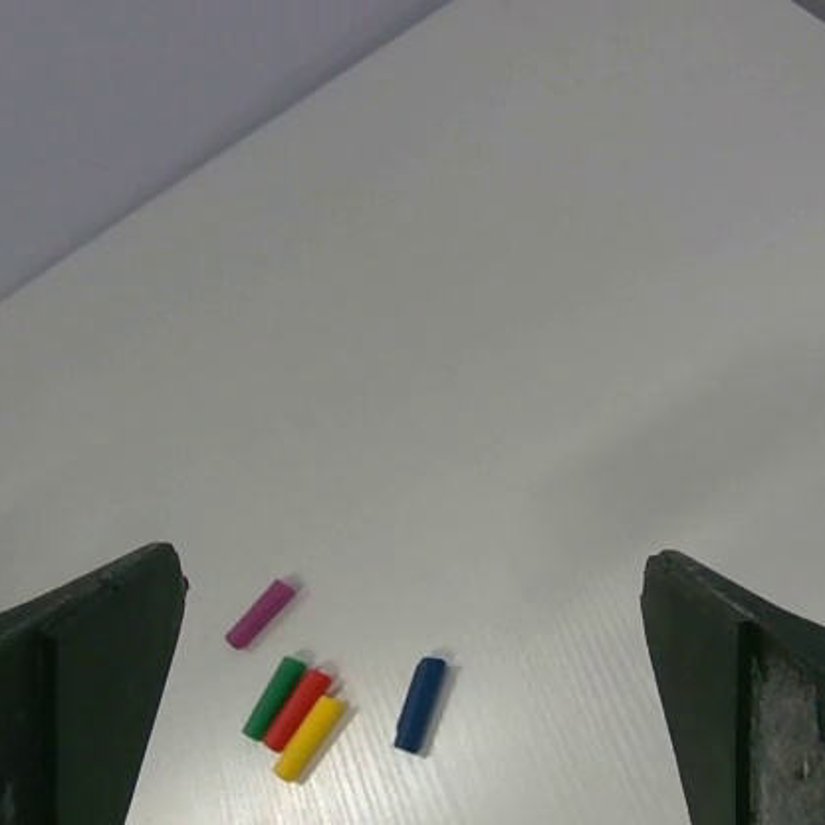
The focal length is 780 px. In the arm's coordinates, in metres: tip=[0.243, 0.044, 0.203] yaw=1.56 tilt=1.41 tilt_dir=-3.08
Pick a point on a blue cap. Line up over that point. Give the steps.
Blue cap: at (421, 703)
Where the gripper would land: (630, 736)
Gap right in the image ≈ -0.086 m
Gap up in the image ≈ 0.018 m
Image right, in the arm's axes = (cos(yaw), sin(yaw)) = (cos(1.56), sin(1.56)) = (0.011, 1.000)
Image up, in the arm's axes = (-sin(yaw), cos(yaw)) = (-1.000, 0.011)
Move = gap right × image right + gap up × image up = -0.086 × (0.011, 1.000) + 0.018 × (-1.000, 0.011) = (-0.019, -0.086) m
Target = tip + move = (0.243, 0.044) + (-0.019, -0.086) = (0.224, -0.042) m
Length of the move = √((-0.019)² + (-0.086)²) = 0.088 m
Lined up before moving (within 0.02 m)? 0.088 ≥ 0.02, so no
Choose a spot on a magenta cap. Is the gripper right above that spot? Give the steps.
Magenta cap: at (262, 613)
Where the gripper would land: (630, 736)
Gap right in the image ≈ -0.177 m
Gap up in the image ≈ 0.070 m
Image right, in the arm's axes = (cos(yaw), sin(yaw)) = (cos(1.56), sin(1.56)) = (0.011, 1.000)
Image up, in the arm's axes = (-sin(yaw), cos(yaw)) = (-1.000, 0.011)
Move = gap right × image right + gap up × image up = -0.177 × (0.011, 1.000) + 0.070 × (-1.000, 0.011) = (-0.072, -0.176) m
Target = tip + move = (0.243, 0.044) + (-0.072, -0.176) = (0.171, -0.132) m
Length of the move = √((-0.072)² + (-0.176)²) = 0.190 m
Lined up (within 0.02 m)? 0.190 ≥ 0.02, so no
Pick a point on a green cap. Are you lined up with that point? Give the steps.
Green cap: at (272, 695)
Where the gripper would land: (630, 736)
Gap right in the image ≈ -0.163 m
Gap up in the image ≈ 0.027 m
Image right, in the arm's axes = (cos(yaw), sin(yaw)) = (cos(1.56), sin(1.56)) = (0.011, 1.000)
Image up, in the arm's axes = (-sin(yaw), cos(yaw)) = (-1.000, 0.011)
Move = gap right × image right + gap up × image up = -0.163 × (0.011, 1.000) + 0.027 × (-1.000, 0.011) = (-0.029, -0.163) m
Target = tip + move = (0.243, 0.044) + (-0.029, -0.163) = (0.214, -0.119) m
Length of the move = √((-0.029)² + (-0.163)²) = 0.166 m
Lined up (within 0.02 m)? 0.166 ≥ 0.02, so no
